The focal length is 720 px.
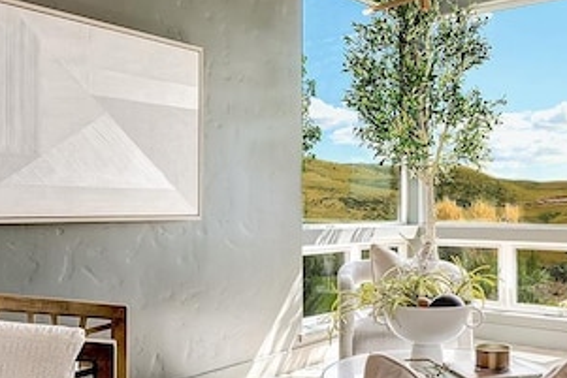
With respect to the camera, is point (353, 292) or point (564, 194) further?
point (564, 194)

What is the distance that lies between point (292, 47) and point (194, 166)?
120 cm

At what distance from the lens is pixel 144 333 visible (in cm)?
357

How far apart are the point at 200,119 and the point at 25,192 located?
3.52 feet

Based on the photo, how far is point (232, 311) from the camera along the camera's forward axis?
407cm

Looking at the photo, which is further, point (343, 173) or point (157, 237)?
point (343, 173)

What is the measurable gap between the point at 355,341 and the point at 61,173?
5.17ft

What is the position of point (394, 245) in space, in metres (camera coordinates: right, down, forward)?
(0.87, 0.44, 5.49)

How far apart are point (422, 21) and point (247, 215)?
76.5 inches

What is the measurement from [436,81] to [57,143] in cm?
281

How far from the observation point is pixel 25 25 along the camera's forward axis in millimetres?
3017

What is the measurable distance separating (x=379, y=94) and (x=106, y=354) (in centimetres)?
351

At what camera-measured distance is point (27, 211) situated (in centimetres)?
302

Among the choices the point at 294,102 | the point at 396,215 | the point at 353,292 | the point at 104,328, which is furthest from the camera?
the point at 396,215

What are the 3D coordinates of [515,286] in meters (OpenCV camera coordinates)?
(1.76, 0.74, 5.27)

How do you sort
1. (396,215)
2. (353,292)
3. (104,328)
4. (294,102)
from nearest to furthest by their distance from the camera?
(104,328), (353,292), (294,102), (396,215)

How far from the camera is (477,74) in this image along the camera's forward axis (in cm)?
538

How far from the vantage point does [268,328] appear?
4.32 metres

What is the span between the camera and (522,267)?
5.22 m

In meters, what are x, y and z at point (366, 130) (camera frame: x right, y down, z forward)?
(0.59, -0.41, 5.02)

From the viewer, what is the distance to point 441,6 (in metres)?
5.40

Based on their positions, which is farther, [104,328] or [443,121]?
[443,121]

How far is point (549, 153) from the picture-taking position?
5.18 m
